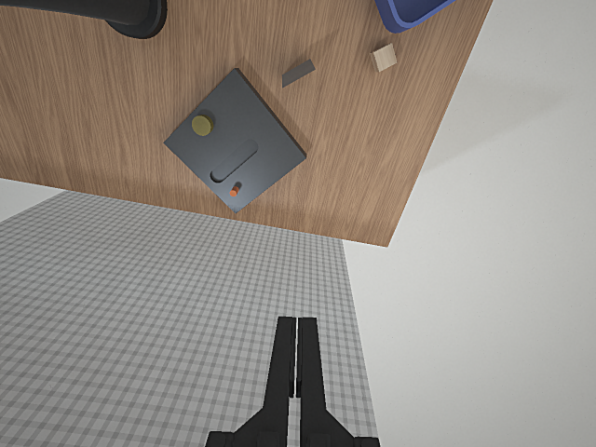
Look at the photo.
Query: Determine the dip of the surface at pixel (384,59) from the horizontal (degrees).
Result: 0 deg
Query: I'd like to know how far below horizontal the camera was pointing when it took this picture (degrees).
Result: 60 deg
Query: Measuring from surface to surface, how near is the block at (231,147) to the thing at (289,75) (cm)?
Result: 4 cm
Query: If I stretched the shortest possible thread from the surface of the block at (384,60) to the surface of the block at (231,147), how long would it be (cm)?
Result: 15 cm
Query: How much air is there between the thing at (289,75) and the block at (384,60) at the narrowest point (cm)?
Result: 8 cm
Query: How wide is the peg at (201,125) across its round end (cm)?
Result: 3 cm
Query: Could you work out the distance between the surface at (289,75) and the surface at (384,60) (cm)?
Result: 13 cm
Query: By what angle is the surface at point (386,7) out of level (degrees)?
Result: 89 deg
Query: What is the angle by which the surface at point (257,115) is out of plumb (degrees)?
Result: 90 deg
